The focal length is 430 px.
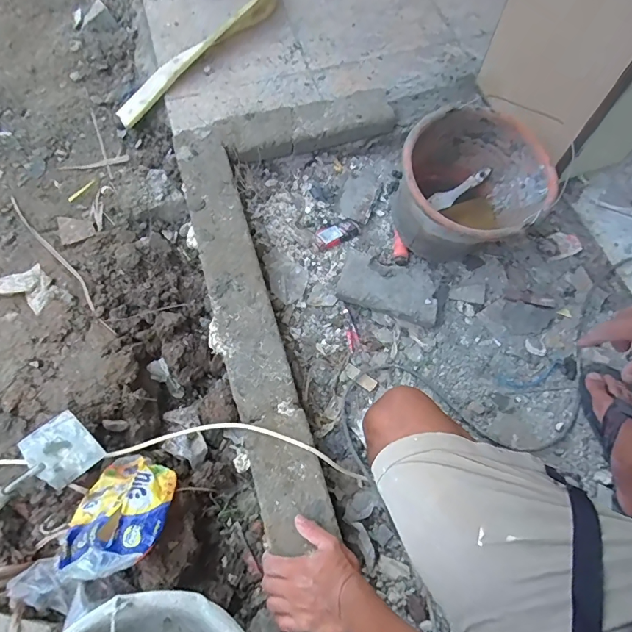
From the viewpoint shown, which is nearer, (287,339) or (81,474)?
(81,474)

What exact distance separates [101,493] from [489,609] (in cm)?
56.3

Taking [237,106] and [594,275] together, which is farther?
[237,106]

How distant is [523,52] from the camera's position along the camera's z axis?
3.052 ft

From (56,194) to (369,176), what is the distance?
2.264ft

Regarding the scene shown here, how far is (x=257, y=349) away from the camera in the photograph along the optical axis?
70.8 cm

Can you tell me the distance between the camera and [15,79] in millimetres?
1108

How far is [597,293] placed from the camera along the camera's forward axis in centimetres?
85.1

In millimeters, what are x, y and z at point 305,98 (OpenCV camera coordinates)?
(-26, -526, 1038)

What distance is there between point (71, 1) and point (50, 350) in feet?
3.482

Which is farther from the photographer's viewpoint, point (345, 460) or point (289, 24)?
point (289, 24)

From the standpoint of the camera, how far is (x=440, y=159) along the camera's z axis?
88.6 cm

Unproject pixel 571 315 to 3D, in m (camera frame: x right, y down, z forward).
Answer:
(0.507, -0.001, 0.850)

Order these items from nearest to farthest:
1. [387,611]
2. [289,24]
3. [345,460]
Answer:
[387,611], [345,460], [289,24]

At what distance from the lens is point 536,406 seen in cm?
76.9

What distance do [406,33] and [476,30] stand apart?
0.584 ft

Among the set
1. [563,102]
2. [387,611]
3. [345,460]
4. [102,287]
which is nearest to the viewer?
[387,611]

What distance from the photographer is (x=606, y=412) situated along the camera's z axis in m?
0.707

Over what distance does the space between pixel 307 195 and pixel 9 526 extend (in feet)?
2.629

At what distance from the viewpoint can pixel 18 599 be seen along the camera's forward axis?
0.634m

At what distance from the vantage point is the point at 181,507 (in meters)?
0.668

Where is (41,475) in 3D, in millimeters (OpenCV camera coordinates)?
(-439, 254, 685)

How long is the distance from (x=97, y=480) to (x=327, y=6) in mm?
1251
